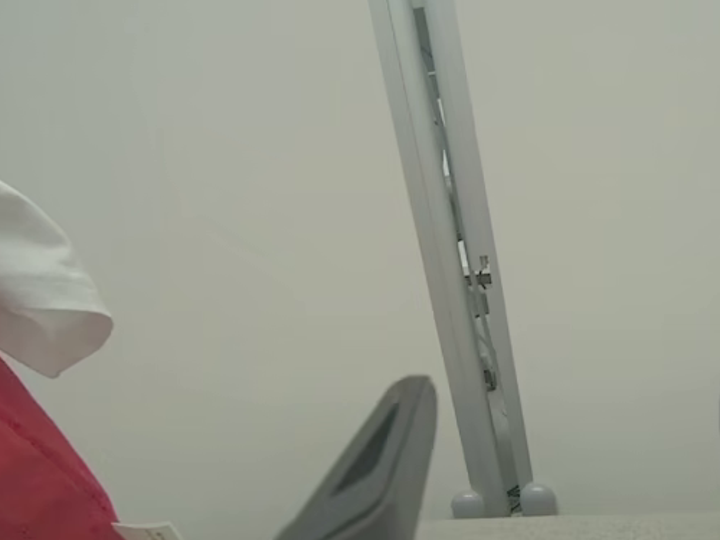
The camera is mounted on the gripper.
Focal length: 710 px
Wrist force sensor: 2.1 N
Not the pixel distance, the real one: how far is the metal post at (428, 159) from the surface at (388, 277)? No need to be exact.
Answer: 13 cm.
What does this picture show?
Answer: It shows a slanted grey post with a slot full of small parts against a pale wall, with a gripper tip below and white and red material at the left.
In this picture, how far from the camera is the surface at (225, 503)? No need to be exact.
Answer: 93 cm.
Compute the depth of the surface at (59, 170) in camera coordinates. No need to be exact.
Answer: 90 cm.
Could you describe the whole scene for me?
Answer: A tall grey metal post with a slot down its middle leans across the view in front of a plain pale wall. A grey, pointed gripper part pokes up from the bottom edge. On the left, some white and red material comes into the frame.
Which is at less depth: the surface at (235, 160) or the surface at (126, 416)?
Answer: The surface at (235, 160).
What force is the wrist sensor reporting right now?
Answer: 2.1 N
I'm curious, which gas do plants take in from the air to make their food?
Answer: Carbon dioxide
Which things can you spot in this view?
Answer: I can spot a slotted grey post, a pale wall, a grey gripper tip, and some white and red material.
